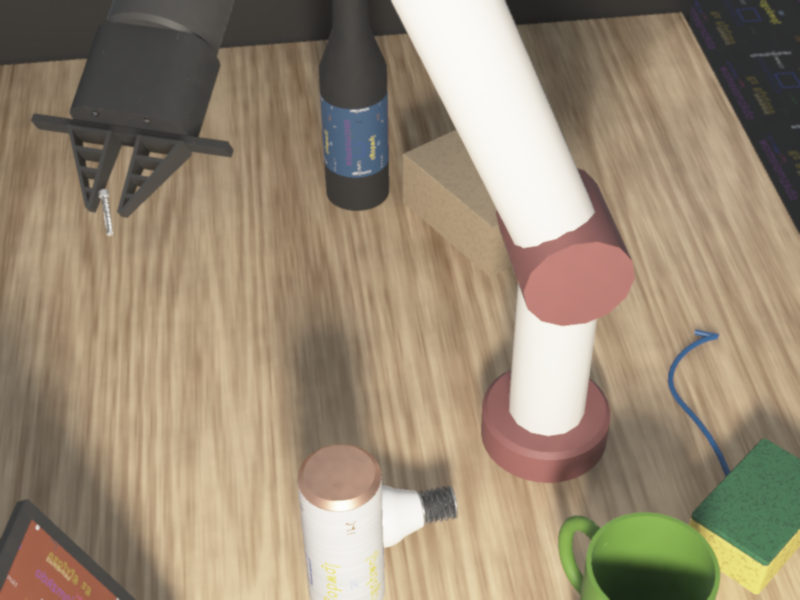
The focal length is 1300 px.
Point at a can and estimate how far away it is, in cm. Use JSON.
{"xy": [342, 524], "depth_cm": 81.0}
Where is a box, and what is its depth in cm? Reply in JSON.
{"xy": [455, 200], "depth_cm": 113.3}
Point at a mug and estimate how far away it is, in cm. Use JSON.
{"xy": [640, 559], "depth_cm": 85.4}
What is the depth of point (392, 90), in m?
1.346
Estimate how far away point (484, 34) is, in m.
0.715
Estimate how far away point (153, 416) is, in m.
1.029
